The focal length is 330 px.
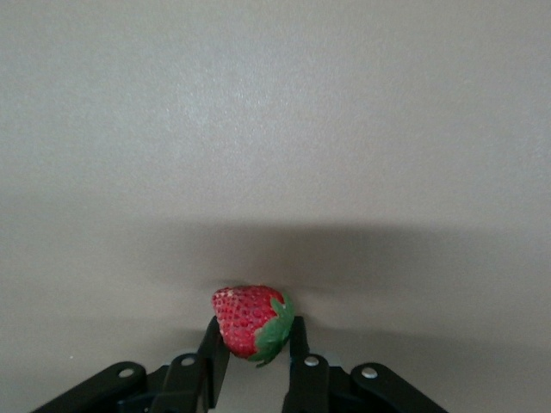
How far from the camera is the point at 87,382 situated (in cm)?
10.4

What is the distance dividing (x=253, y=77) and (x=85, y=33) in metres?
0.077

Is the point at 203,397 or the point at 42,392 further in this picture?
the point at 42,392

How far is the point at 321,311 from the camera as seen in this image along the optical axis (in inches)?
6.17

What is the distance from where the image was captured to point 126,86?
0.487 ft

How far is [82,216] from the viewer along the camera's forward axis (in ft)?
0.507

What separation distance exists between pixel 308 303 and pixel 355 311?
0.022 meters

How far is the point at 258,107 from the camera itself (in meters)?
0.148

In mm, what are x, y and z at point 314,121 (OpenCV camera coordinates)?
(16, -39, 148)

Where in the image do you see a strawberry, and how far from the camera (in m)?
(250, 321), 0.137 m

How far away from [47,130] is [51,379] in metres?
0.121

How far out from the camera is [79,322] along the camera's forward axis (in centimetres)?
16.0

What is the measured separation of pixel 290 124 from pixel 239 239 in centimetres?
5.7

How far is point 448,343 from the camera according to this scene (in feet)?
0.514

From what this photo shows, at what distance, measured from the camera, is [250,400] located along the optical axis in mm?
162

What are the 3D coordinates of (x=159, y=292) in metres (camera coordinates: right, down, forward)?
(-0.056, 0.039, 0.157)

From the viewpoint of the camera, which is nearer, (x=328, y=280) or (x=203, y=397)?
(x=203, y=397)
